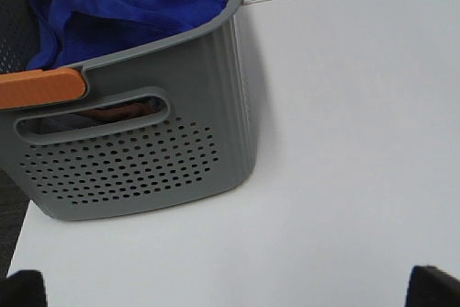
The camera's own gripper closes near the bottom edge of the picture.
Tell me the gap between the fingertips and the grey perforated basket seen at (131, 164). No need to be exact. 0.29 m
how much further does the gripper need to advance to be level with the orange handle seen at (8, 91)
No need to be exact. 0.21 m
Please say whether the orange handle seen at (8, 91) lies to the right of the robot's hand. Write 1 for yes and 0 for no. 0
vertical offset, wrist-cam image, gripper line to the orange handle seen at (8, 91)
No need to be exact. 0.02 m up
